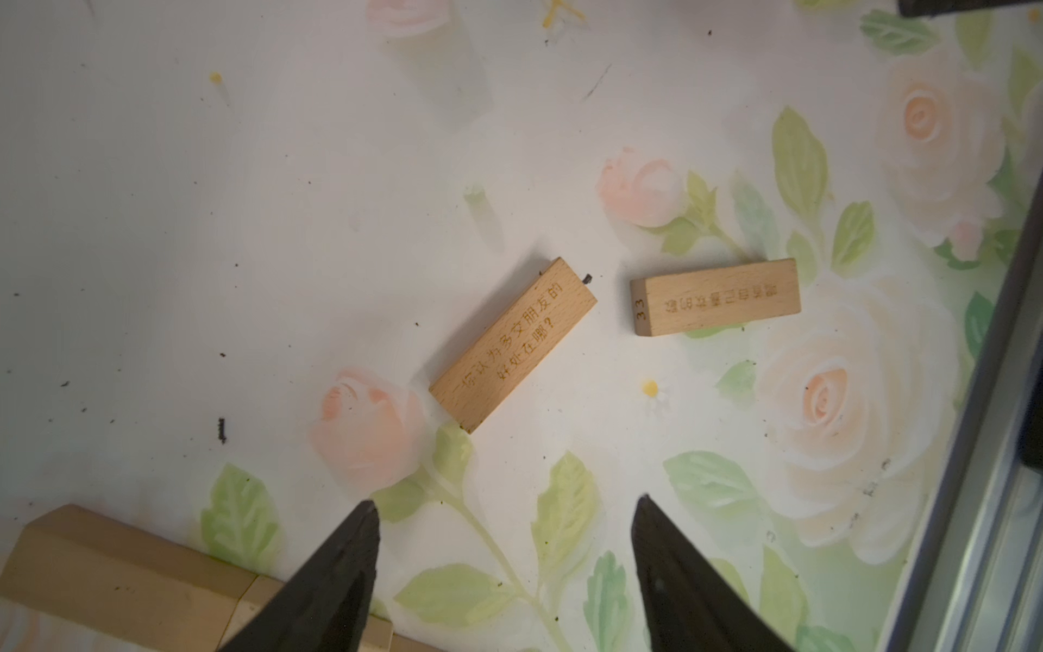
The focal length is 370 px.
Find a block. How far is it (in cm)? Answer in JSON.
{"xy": [729, 295], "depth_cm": 16.4}
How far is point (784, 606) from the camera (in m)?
0.184
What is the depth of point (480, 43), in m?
0.165
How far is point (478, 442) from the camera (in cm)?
16.3
